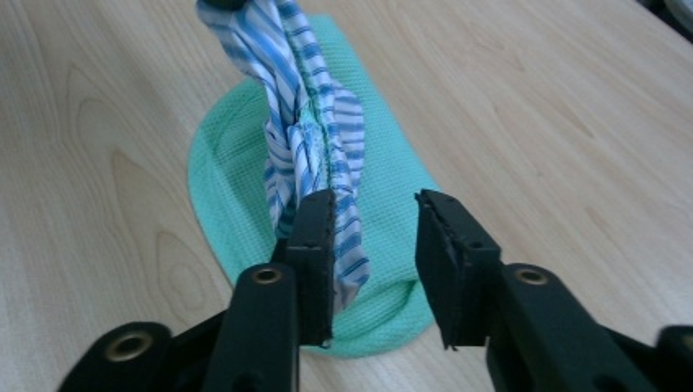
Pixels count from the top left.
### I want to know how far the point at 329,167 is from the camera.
about 0.127 m

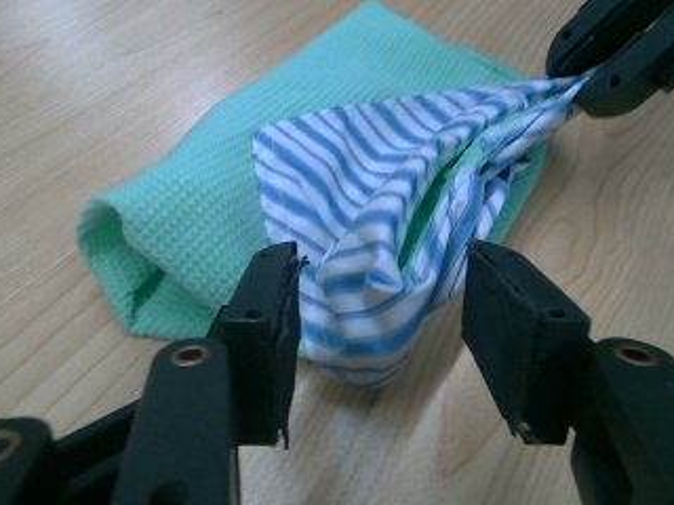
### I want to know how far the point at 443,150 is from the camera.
about 0.145 m

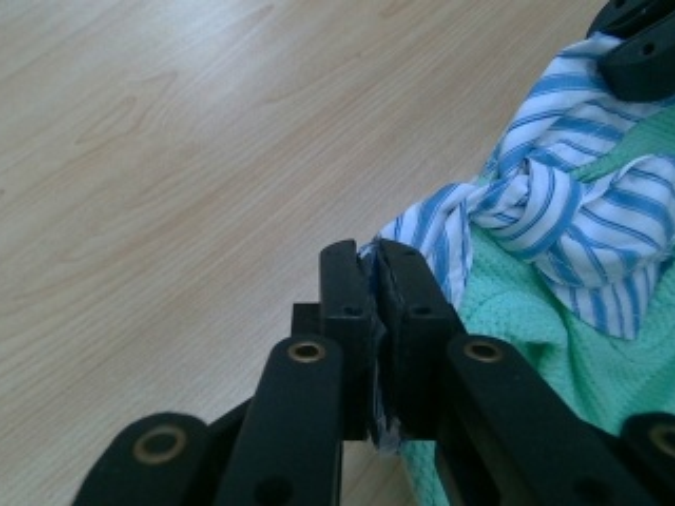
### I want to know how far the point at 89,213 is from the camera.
about 0.192 m

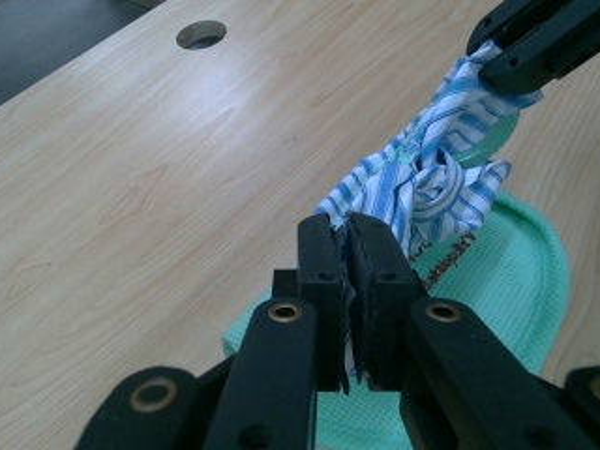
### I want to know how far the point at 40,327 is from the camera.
about 0.233 m

